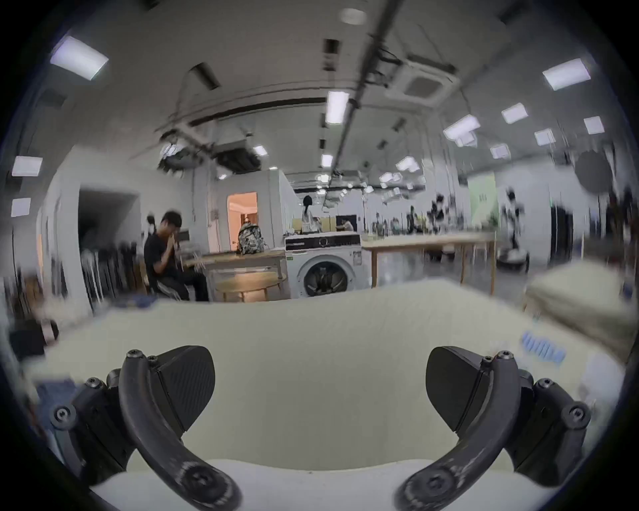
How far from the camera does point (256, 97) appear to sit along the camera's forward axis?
3.102m

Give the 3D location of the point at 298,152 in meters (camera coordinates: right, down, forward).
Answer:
(-0.943, -4.648, 7.715)

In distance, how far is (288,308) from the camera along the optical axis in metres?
0.822

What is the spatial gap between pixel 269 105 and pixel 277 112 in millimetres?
2796

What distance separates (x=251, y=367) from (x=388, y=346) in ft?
1.244

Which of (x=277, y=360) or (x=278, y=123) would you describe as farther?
(x=278, y=123)

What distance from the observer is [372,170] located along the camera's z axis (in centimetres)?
782.0

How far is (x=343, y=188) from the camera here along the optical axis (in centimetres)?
792.1

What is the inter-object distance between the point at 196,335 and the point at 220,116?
4.588m

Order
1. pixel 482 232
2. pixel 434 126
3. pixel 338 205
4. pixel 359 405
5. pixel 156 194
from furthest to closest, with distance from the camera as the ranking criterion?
pixel 338 205, pixel 434 126, pixel 156 194, pixel 482 232, pixel 359 405

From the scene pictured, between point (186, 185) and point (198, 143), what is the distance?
180.7 cm

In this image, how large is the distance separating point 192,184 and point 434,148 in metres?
8.497

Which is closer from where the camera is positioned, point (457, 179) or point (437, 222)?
point (437, 222)

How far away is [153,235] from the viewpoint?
1397 millimetres

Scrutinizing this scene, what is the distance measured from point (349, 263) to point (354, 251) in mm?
103

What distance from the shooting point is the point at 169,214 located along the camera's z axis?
1.472 metres

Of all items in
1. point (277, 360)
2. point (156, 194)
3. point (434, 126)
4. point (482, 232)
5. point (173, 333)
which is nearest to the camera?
point (277, 360)

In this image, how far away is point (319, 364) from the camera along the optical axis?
0.437m

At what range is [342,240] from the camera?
1422 mm

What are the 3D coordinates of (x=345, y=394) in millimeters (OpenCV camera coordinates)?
(54, 291, 324)

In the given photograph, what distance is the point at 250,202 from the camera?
6.308 meters

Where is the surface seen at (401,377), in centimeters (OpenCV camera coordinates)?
(18.3, 27.4, 34.0)
